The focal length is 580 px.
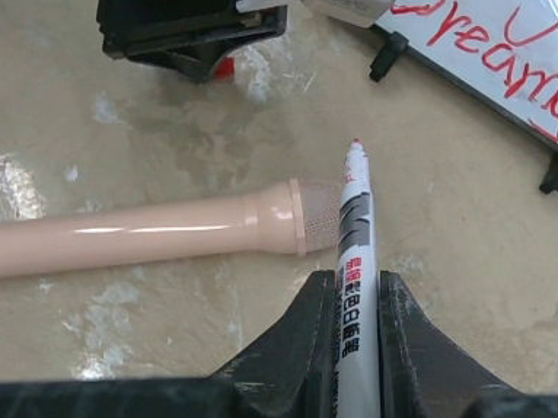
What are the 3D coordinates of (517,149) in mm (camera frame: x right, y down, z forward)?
(177, -45, 407)

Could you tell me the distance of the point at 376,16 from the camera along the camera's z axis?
0.915ft

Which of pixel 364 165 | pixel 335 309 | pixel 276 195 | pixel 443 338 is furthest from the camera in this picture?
pixel 276 195

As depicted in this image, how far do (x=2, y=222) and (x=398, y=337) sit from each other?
335mm

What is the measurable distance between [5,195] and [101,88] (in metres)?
0.091

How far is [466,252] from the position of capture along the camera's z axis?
38.2 cm

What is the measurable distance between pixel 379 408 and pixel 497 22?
344mm

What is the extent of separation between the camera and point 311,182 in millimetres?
350

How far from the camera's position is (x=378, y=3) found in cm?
26.7

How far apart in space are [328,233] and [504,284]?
0.134 meters

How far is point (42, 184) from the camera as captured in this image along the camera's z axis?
38.2 cm

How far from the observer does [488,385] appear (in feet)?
0.248

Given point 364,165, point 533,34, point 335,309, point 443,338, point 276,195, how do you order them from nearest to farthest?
point 443,338 → point 335,309 → point 364,165 → point 276,195 → point 533,34

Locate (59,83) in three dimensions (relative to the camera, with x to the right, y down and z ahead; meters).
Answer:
(-0.143, -0.082, 0.402)

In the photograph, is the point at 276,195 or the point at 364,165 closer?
the point at 364,165

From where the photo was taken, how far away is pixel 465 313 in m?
0.370

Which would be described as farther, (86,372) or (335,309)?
(86,372)

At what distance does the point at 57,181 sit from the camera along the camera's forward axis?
38.3 centimetres

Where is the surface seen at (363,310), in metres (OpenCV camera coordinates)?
(0.018, 0.022, 0.123)

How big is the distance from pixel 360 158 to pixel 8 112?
297 mm

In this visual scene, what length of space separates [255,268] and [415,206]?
4.62 inches

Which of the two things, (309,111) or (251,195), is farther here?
(309,111)

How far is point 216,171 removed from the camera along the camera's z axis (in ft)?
1.282
